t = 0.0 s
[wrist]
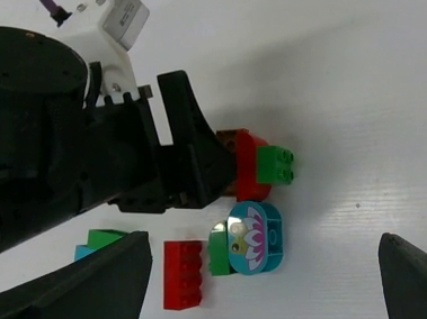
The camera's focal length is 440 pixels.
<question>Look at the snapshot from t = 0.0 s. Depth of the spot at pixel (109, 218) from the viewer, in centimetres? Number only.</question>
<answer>50.5</answer>
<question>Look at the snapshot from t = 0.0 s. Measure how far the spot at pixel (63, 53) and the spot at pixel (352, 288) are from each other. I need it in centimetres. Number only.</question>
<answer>26.9</answer>
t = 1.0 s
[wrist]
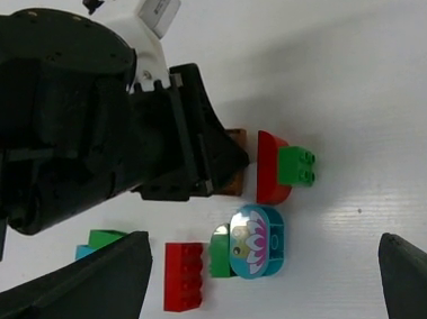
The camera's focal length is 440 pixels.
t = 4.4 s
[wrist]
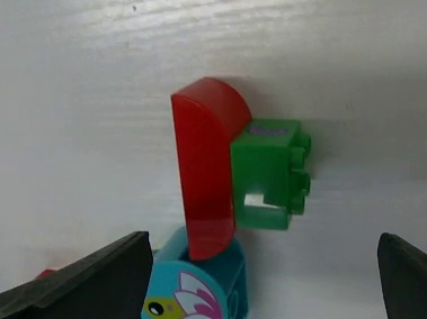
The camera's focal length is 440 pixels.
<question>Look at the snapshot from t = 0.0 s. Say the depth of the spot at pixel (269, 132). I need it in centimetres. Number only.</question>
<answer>40.8</answer>
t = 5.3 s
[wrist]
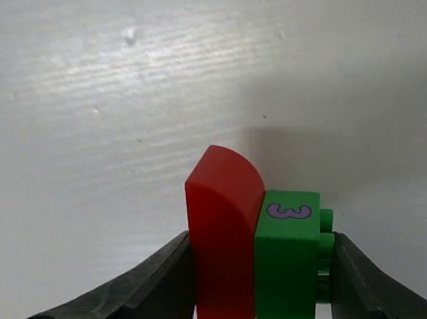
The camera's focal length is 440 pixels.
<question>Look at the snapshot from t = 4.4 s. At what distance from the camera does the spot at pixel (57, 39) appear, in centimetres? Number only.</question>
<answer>18.9</answer>
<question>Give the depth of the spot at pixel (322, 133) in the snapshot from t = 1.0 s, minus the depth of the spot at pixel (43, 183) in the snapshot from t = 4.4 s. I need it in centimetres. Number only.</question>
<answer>16.4</answer>
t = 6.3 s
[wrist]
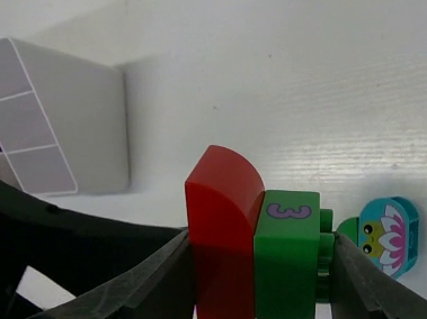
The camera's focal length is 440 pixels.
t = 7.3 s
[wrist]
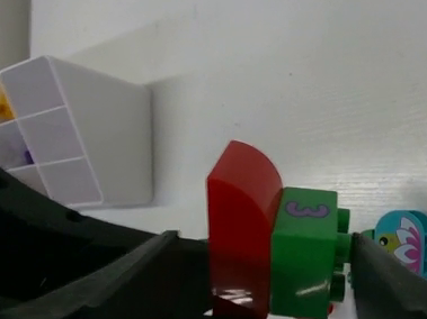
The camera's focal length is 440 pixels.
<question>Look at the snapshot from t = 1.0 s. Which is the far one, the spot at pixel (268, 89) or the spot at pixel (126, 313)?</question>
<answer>spot at pixel (268, 89)</answer>
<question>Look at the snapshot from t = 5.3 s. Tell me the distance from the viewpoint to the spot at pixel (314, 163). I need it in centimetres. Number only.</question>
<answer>17.1</answer>
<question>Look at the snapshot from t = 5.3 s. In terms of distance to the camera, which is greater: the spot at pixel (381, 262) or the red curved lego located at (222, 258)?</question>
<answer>spot at pixel (381, 262)</answer>
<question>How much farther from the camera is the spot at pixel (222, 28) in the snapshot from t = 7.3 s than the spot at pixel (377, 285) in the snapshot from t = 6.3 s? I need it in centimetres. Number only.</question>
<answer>40.1</answer>
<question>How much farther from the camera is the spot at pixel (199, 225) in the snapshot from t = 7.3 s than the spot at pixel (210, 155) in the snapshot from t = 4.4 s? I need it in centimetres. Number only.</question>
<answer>33.9</answer>
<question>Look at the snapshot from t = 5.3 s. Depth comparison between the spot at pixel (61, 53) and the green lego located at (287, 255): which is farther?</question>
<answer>spot at pixel (61, 53)</answer>
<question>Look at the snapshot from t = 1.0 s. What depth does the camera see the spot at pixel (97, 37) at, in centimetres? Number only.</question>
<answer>23.6</answer>
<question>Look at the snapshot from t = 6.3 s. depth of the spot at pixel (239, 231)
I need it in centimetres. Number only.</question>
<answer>12.6</answer>
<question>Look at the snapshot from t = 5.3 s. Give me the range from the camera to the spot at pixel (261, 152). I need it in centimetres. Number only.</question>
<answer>17.4</answer>
